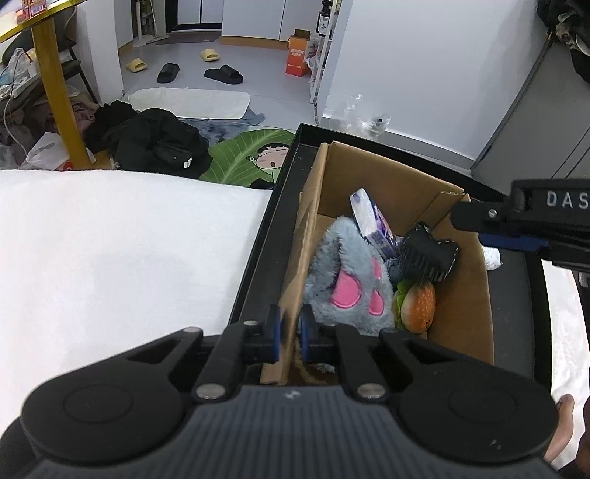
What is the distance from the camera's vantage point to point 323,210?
0.959ft

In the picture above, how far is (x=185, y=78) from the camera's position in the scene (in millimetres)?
1361

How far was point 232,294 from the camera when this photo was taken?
0.248 metres

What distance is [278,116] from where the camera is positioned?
4.028ft

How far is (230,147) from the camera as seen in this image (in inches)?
41.23

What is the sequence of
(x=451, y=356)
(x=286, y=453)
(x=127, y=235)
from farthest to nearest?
(x=127, y=235)
(x=451, y=356)
(x=286, y=453)

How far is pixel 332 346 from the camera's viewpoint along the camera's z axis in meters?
0.096

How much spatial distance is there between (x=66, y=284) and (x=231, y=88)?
1.446 metres

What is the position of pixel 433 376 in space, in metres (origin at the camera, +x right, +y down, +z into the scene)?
(0.038, 0.035, 0.061)

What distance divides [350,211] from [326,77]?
110.0cm

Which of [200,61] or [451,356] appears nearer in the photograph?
[451,356]

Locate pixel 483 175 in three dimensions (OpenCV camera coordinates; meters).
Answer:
(1.063, -0.393, 1.209)

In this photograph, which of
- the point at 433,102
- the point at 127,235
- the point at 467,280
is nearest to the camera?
the point at 467,280

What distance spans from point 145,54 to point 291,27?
1208 millimetres

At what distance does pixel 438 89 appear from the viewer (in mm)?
958

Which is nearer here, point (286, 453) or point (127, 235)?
point (286, 453)

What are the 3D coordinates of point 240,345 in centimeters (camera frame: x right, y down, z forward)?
(-1.7, 3.3, 8.7)

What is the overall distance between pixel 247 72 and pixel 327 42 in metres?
0.639

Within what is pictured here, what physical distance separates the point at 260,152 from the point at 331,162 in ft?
2.900

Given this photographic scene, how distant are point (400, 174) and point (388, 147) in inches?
5.46

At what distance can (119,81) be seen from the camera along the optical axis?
43.71 inches

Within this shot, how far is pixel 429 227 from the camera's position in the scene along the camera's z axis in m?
0.277
